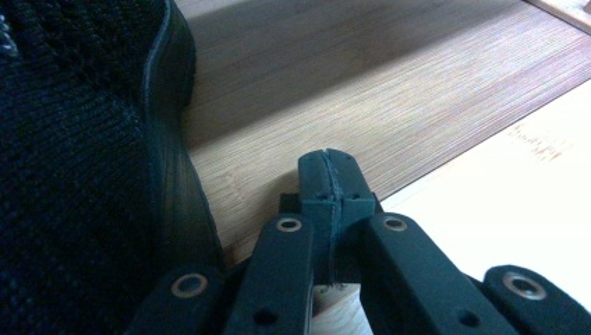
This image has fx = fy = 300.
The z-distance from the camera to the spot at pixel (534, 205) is 4 inches.
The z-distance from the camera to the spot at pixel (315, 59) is 6 inches.
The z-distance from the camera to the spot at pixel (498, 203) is 4 inches.
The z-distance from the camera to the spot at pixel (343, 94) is 6 inches.
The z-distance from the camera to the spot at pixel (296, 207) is 3 inches.
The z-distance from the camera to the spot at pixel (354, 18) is 7 inches.
